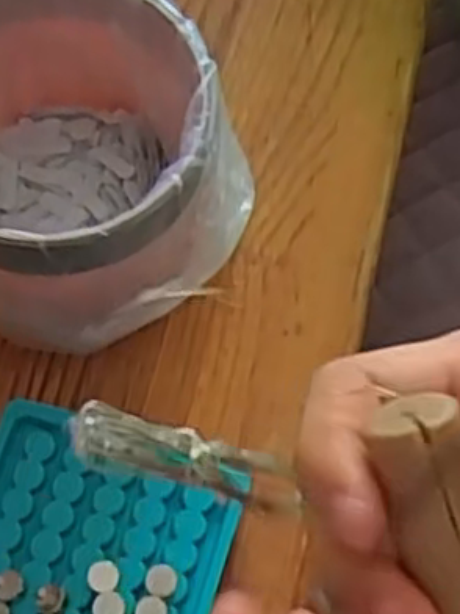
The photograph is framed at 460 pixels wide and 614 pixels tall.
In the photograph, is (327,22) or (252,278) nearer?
(252,278)

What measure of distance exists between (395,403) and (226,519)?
0.666ft

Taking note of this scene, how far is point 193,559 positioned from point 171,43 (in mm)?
188

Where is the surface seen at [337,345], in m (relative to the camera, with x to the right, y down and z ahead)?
(0.044, 0.016, 0.417)

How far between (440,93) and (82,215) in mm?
265

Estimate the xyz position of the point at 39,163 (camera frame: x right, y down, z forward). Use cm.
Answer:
(-8.0, -6.0, 42.9)

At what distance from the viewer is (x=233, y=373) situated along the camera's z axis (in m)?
0.407

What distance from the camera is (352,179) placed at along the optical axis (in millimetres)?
450

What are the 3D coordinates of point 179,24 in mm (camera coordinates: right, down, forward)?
(-19, -102, 372)

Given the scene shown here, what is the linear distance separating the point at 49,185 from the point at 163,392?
101 millimetres

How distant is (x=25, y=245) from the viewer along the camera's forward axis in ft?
1.098

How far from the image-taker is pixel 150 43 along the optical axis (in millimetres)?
384

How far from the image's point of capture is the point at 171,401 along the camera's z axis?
401 mm

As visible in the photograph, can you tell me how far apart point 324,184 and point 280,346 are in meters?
0.079

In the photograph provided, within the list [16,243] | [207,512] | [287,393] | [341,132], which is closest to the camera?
[16,243]

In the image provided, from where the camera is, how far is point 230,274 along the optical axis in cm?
42.4

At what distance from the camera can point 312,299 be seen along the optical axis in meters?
0.422

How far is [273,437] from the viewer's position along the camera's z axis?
0.398 m

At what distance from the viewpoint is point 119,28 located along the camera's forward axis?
39.2 centimetres

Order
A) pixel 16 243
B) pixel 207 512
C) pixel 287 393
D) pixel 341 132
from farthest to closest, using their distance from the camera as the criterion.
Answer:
pixel 341 132 > pixel 287 393 > pixel 207 512 > pixel 16 243

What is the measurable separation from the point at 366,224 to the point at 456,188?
13.5 centimetres

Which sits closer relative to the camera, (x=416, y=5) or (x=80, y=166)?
(x=80, y=166)

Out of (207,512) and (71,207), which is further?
(71,207)
